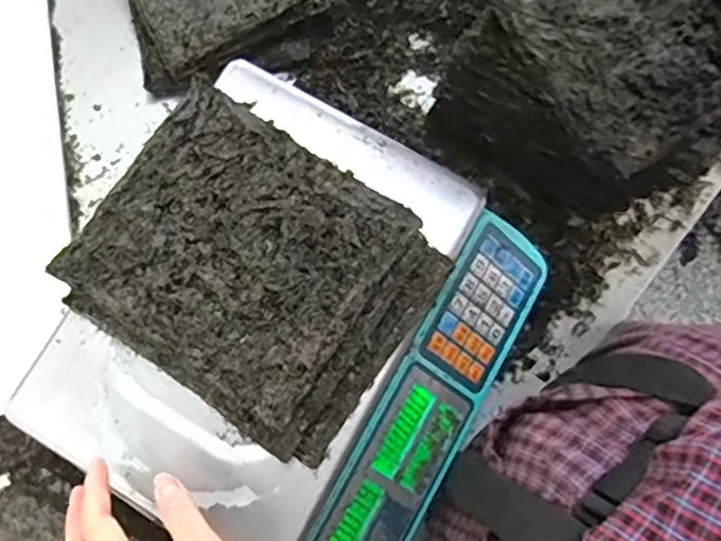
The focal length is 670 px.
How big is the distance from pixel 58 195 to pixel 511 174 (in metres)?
0.472

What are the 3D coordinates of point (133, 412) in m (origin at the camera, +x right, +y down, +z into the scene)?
(-0.164, 0.101, 0.469)

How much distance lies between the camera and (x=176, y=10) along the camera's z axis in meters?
0.642

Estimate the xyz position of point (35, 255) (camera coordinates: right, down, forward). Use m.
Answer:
(-0.335, -0.015, 0.652)

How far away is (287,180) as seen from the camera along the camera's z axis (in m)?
0.474

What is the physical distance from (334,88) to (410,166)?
0.707 feet

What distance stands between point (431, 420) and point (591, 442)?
0.516ft

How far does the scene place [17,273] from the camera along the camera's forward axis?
0.649m

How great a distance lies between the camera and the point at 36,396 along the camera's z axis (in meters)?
0.463

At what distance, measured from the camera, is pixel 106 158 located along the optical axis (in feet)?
2.227

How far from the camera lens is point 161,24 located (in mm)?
642

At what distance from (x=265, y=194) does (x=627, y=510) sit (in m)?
0.287

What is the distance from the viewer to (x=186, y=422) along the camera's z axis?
47.3 cm

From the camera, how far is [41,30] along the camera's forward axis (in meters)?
0.695

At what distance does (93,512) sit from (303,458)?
0.150 meters

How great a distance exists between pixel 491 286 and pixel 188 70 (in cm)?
36.6

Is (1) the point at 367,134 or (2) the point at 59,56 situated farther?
(2) the point at 59,56

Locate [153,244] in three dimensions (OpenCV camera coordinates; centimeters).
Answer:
(-14.7, -1.8, 45.8)

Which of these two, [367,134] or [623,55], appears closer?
[623,55]

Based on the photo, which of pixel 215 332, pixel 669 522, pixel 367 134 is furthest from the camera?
pixel 367 134

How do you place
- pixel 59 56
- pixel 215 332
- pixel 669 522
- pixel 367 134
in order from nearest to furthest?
pixel 669 522 → pixel 215 332 → pixel 367 134 → pixel 59 56

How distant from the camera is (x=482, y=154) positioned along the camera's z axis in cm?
69.6
